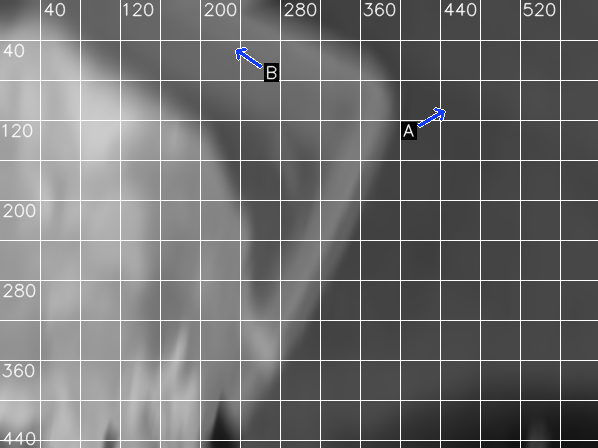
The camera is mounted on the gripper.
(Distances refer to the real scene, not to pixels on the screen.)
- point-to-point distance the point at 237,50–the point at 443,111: 14.8 centimeters
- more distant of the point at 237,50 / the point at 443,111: the point at 443,111
